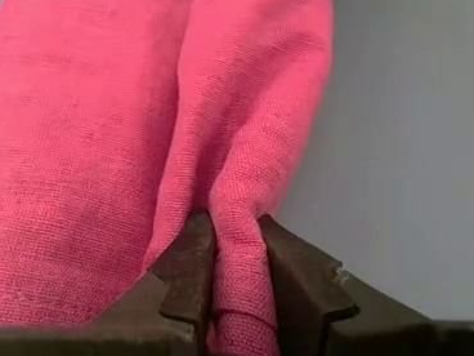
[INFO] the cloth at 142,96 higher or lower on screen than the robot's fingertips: higher
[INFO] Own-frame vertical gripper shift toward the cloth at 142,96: up
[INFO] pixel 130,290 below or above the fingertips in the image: below
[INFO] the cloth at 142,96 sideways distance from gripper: 0.025 m left
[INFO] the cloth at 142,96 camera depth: 0.131 m
